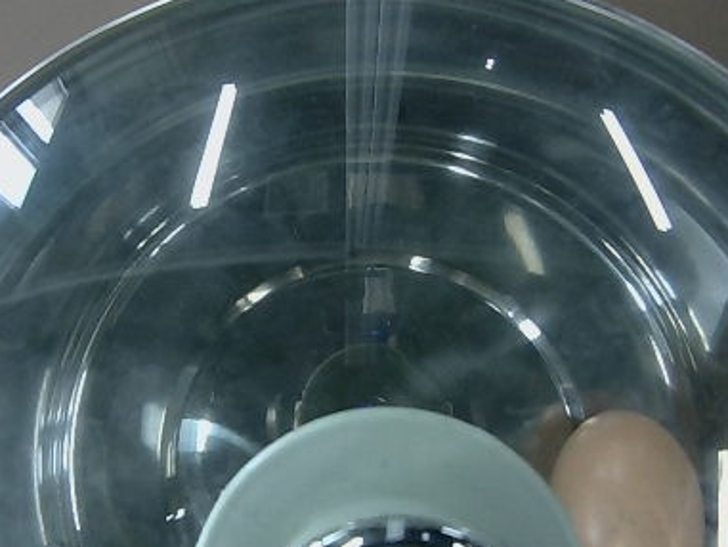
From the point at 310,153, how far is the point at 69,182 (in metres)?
0.067

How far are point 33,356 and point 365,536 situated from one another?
135 mm

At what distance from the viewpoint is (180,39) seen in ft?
0.640

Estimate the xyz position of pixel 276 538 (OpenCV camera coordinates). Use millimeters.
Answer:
(-15, 45, 147)

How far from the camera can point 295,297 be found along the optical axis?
0.915ft

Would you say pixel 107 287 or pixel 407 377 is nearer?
pixel 107 287

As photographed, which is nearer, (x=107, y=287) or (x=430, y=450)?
(x=430, y=450)

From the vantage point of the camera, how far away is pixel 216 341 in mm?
275

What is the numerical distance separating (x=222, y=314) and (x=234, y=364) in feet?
0.055

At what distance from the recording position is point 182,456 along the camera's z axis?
27.6 cm

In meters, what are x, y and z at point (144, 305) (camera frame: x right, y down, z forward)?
(-0.065, 0.009, 0.260)

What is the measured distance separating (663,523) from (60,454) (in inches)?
6.70

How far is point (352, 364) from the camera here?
285mm

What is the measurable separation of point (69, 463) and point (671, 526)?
0.559 ft

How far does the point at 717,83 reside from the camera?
0.184m

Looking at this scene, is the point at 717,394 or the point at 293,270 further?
the point at 293,270

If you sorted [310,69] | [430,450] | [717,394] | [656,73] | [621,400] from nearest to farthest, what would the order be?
[430,450], [656,73], [310,69], [717,394], [621,400]

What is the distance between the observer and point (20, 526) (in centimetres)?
23.1

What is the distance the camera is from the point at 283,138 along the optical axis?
23.7 cm

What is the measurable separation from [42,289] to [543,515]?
141mm

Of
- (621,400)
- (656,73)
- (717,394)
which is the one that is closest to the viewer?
(656,73)

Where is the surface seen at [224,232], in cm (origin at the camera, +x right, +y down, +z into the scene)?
(-4.1, -1.2, 26.0)

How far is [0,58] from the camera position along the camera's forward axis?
12.62 inches
